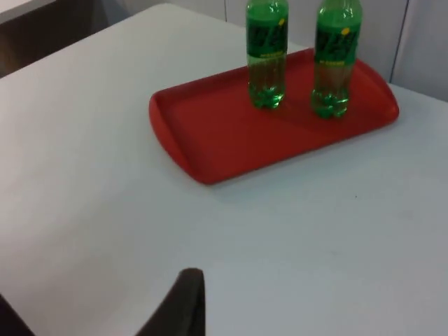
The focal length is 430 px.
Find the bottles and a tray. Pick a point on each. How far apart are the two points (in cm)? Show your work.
Bottles: at (266, 64), depth ≈ 65.8 cm
Tray: at (210, 132), depth ≈ 68.5 cm
Gap in the image plane ≈ 13.4 cm
Depth gap = 68.5 − 65.8 = 2.7 cm
Straight-line distance = √(gap in the image plane² + depth gap²) = √(13.4² + 2.7²) = 13.7 cm
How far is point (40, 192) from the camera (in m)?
0.626
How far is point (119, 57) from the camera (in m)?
0.896
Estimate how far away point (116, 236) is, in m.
0.555
